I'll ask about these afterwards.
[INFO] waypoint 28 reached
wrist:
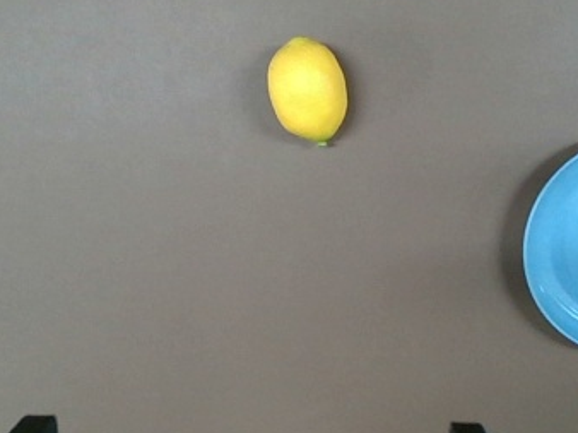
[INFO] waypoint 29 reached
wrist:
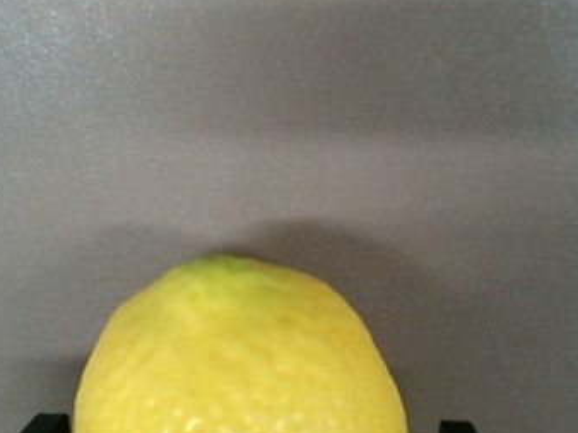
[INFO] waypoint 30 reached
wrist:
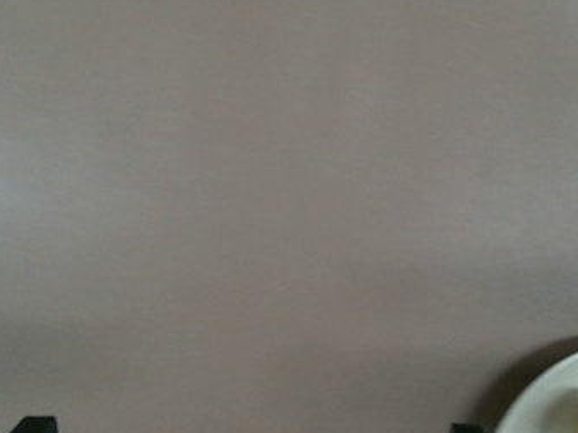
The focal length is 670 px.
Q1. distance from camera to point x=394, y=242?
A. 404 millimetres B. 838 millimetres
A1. A.

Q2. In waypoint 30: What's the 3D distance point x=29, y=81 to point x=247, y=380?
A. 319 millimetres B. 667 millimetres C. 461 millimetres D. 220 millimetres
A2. D.

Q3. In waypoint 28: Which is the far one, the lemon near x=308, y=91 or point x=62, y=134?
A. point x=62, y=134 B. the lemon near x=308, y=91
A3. A.

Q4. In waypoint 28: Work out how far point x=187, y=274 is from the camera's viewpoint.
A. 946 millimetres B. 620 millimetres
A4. B.

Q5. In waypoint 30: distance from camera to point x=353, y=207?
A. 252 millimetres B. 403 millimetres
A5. B.

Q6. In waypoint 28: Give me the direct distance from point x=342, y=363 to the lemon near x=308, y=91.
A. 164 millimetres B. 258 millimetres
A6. B.

